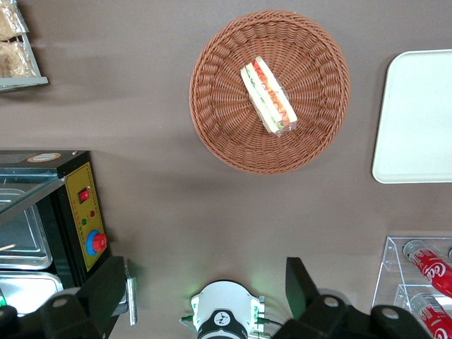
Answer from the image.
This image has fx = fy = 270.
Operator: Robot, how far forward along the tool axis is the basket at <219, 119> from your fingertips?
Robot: 0.423m in the pointing direction.
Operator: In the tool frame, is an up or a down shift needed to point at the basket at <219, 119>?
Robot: The gripper should go up.
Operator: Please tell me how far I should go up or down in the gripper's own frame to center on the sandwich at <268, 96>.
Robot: Move the gripper 0.131m up.
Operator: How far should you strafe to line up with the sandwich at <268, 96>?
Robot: Maybe 0.083m right.
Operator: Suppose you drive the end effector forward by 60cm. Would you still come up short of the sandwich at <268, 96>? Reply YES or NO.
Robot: NO
